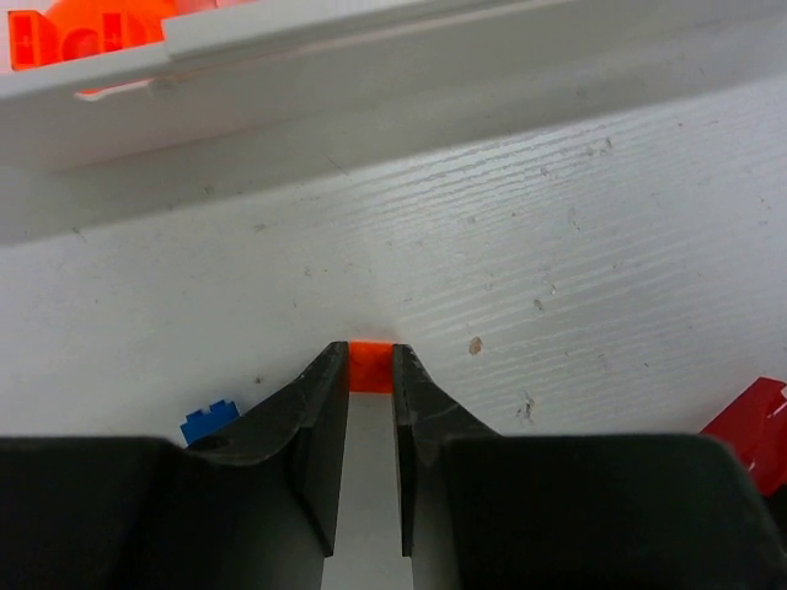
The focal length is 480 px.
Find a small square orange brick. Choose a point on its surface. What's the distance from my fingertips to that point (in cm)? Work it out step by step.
Where the fingertips would meet: at (377, 354), depth ≈ 14.9 cm
Small square orange brick: at (370, 365), depth ≈ 15.2 cm
Ahead = object depth - fingertip depth = 15.2 - 14.9 = 0.3 cm
Right of the fingertips ≈ -0.2 cm
Down from the fingertips ≈ 0.4 cm
Total distance = sqrt(ahead^2 + right^2 + down^2) = sqrt(0.3^2 + (-0.2)^2 + 0.4^2) = 0.5 cm
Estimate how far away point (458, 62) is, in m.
0.13
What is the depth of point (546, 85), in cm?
15.5
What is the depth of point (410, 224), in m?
0.15
